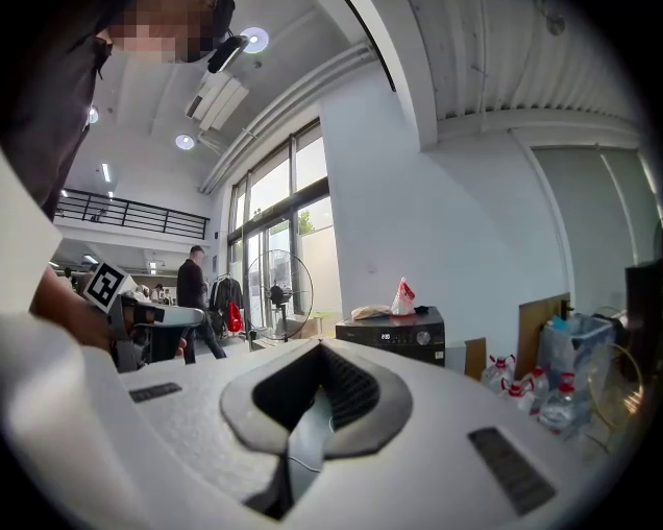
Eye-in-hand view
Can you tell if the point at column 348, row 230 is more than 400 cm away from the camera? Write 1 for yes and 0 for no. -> 0
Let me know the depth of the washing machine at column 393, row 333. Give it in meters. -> Estimated at 0.732 m.
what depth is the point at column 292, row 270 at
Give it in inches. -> I'd estimate 102.1 in.
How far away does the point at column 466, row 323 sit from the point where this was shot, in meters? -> Roughly 1.101 m from the viewpoint.
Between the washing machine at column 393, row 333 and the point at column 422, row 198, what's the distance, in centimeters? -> My estimate is 129.7 cm.
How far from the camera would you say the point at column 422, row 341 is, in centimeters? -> It's 65.5 cm away.
